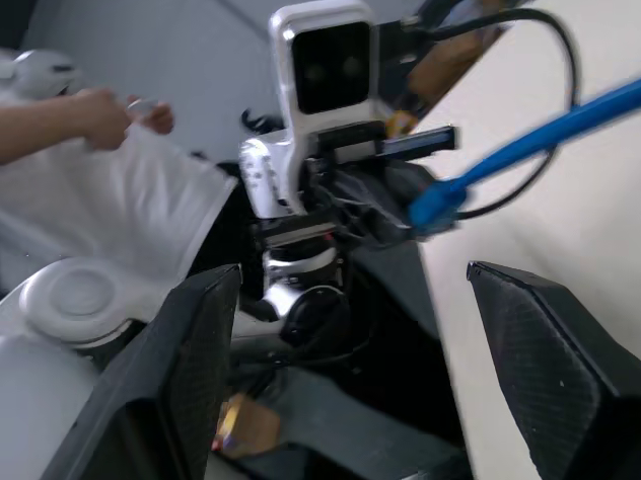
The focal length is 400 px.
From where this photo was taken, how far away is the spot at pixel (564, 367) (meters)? roughly 0.064 m
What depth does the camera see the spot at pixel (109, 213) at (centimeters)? roughly 74.1 cm
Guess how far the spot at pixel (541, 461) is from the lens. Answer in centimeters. roughly 7.1 cm
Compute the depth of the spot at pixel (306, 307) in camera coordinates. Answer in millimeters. roughly 340 mm
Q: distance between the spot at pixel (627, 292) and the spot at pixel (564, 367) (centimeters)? roughly 23.5 cm
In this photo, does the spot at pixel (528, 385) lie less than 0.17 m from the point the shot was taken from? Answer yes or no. yes
